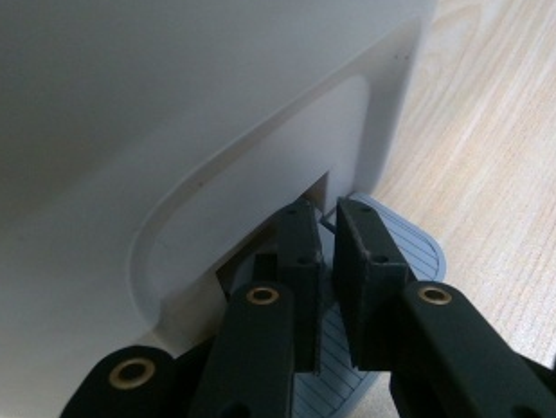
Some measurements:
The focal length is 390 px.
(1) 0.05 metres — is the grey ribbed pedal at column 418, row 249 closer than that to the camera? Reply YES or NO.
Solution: NO
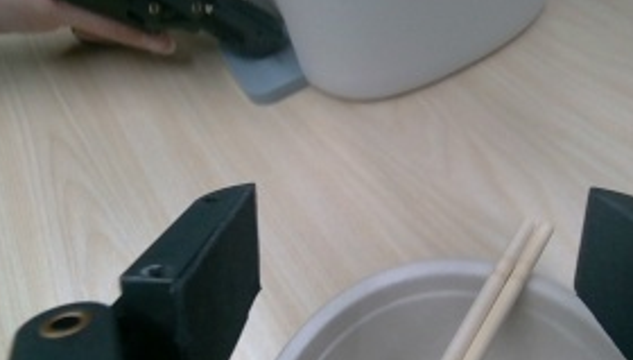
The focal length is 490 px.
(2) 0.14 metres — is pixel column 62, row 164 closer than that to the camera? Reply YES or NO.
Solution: NO
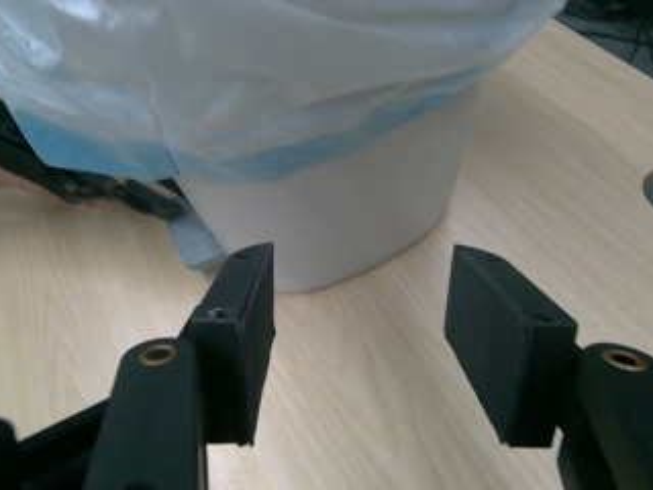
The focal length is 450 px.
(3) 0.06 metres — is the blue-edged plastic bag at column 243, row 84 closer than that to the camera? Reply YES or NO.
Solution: NO
